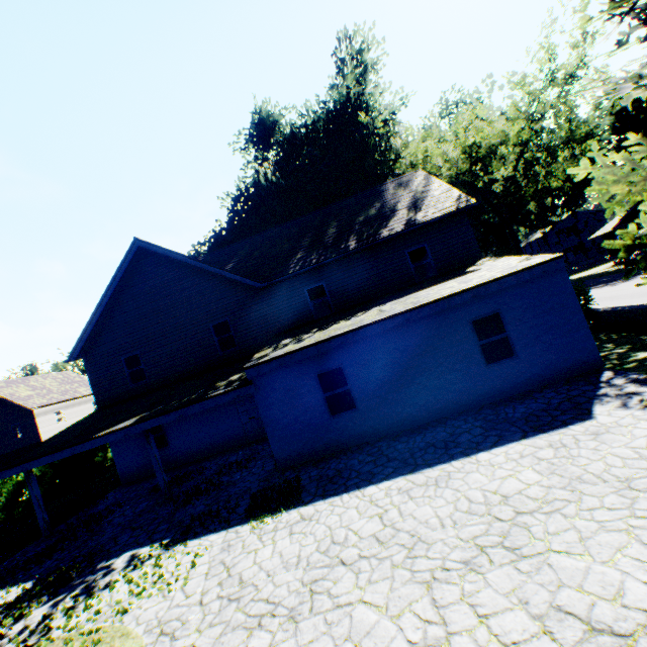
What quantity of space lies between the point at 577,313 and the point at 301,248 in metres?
12.0

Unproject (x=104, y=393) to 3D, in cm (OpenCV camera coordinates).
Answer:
(-1121, 360, 1656)

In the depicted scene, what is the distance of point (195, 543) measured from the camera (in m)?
7.48

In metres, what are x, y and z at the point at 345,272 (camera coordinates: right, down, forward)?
(1.02, -2.41, 15.24)

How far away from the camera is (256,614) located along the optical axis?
4707 mm

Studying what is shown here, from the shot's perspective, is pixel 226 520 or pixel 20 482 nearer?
pixel 226 520

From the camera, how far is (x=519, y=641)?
10.4 ft

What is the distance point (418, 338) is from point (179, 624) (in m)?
8.29

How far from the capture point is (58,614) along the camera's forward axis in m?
6.57

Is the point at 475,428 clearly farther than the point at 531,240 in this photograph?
No

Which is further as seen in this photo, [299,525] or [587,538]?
[299,525]

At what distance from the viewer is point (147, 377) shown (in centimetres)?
1630

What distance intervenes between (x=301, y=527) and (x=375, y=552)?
6.56 ft

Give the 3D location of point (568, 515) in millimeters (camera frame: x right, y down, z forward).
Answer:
(3404, 2660, 4492)

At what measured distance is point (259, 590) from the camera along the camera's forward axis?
5168mm

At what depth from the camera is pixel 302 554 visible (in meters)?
5.69

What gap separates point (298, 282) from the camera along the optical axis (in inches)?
610

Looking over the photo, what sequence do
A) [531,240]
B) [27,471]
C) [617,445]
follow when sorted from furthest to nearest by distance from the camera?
[531,240], [27,471], [617,445]

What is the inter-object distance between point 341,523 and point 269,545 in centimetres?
149

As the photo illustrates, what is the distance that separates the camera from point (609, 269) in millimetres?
39250

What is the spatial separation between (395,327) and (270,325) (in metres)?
7.37

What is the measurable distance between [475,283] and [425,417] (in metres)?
4.34

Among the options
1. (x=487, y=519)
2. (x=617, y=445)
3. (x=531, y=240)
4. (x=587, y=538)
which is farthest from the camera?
(x=531, y=240)
